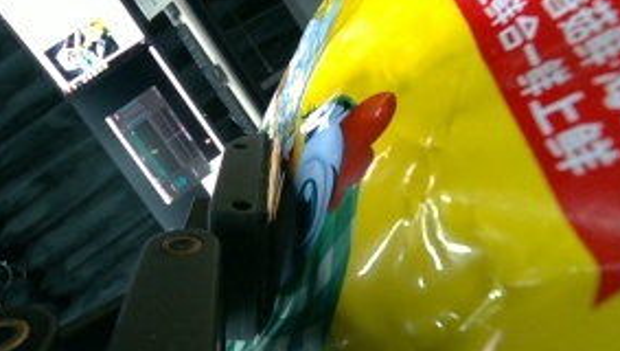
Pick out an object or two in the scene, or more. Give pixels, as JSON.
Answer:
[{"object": "foil", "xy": [502, 242]}]

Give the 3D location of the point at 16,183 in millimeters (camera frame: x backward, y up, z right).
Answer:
(-2150, -36, -1375)

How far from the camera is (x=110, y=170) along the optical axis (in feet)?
7.243

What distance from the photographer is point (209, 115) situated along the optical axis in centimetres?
180.0

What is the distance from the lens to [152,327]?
0.065 metres

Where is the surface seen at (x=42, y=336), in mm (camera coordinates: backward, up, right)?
(-63, -22, -37)

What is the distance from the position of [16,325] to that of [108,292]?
8.182ft

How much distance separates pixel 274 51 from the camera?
1.930 m

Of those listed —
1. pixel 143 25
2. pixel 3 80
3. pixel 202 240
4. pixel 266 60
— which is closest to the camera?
pixel 202 240

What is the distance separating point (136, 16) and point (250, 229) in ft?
5.700

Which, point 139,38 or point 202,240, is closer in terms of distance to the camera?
point 202,240

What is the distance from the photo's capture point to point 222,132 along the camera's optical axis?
5.974 feet

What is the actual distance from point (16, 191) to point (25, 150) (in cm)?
20.3

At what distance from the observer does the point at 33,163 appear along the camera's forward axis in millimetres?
2150

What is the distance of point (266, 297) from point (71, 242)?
243.7cm

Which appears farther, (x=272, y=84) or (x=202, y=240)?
(x=272, y=84)

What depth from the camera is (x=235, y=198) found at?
0.321 feet

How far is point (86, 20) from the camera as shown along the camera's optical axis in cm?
159.2
